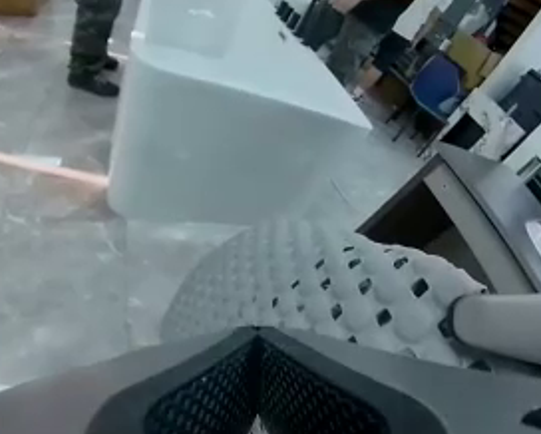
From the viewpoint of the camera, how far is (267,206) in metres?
1.110

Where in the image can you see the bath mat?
[359,287]

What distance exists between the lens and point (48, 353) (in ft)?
2.063

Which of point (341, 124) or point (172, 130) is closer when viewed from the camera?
point (172, 130)

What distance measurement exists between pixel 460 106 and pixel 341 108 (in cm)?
210.8

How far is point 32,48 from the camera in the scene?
119.3 cm

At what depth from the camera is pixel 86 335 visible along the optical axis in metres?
0.703

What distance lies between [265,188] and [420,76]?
2.246m

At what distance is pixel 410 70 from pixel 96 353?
3.610m

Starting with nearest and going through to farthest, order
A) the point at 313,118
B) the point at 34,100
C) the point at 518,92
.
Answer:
the point at 313,118, the point at 34,100, the point at 518,92

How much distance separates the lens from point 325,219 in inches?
56.77

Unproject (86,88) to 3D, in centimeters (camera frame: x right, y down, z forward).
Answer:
(-87.7, -59.6, 119.7)

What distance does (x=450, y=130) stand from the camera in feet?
7.861

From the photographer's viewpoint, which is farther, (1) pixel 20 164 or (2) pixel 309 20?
(2) pixel 309 20

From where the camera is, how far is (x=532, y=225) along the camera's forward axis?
48.3cm

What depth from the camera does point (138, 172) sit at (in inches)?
31.69

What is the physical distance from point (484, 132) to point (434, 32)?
1.685m

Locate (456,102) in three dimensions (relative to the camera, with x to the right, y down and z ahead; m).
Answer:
(1.794, -1.047, 2.498)
